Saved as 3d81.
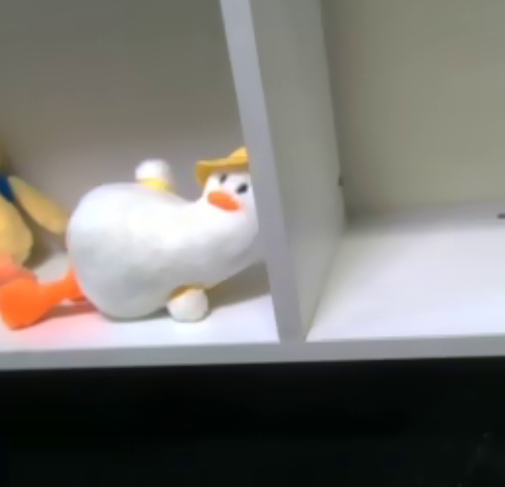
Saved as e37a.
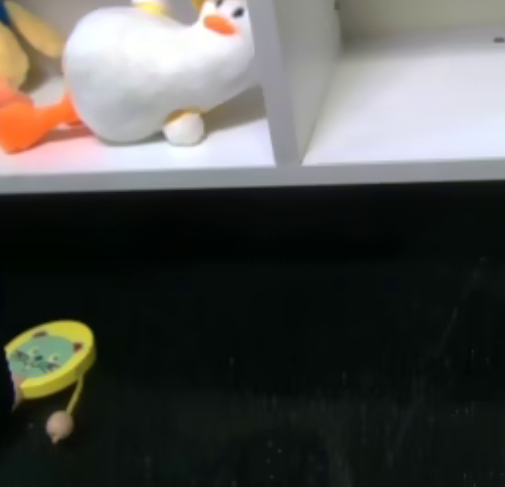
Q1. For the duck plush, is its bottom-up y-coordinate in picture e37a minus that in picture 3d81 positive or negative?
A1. positive

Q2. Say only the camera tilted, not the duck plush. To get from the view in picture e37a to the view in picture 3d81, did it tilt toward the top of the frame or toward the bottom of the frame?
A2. toward the top of the frame

